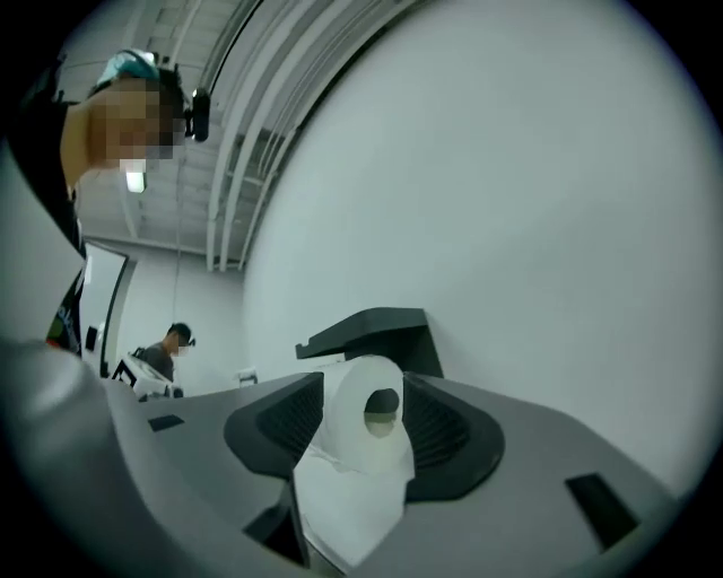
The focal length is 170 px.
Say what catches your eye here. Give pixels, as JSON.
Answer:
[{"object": "roll", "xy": [367, 419]}]

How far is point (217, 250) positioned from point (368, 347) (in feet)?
8.06

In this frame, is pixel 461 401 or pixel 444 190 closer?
pixel 461 401

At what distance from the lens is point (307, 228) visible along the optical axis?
501mm

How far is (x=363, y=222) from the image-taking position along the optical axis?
0.30 metres

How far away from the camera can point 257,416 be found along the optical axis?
0.05 metres

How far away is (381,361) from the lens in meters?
0.14

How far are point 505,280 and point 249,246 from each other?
90.72 inches

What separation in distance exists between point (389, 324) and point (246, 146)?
1582mm

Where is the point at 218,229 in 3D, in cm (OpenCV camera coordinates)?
(-161.2, -64.6, 151.8)

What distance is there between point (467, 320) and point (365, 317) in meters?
0.11

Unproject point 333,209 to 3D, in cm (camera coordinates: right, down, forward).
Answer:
(-7.1, -19.1, 39.1)

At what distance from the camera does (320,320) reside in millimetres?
372

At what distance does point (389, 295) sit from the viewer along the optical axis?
0.24m

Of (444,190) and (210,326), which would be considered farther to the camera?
(210,326)

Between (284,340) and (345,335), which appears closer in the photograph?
(345,335)

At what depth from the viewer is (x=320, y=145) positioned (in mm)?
581

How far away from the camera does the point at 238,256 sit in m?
2.02
